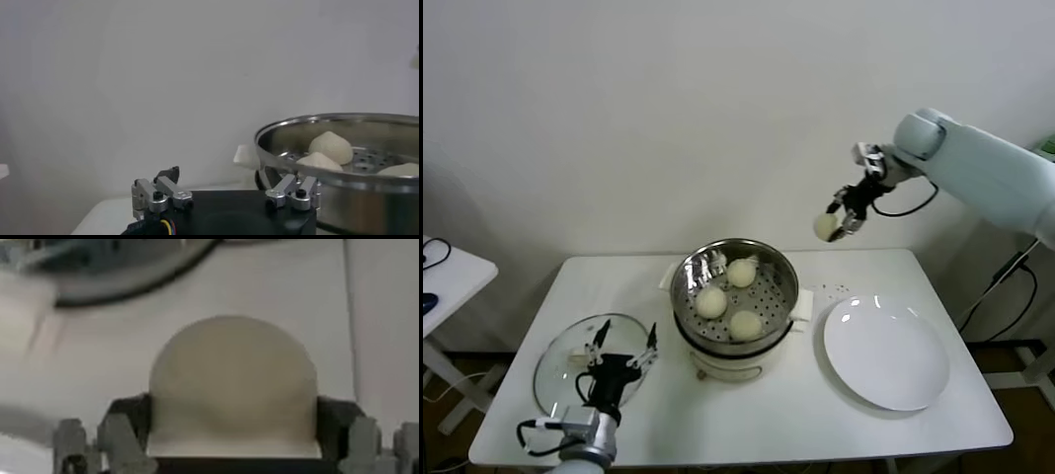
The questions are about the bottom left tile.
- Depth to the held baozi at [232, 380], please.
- The depth is 222 mm.
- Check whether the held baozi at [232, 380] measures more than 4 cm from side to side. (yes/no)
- yes
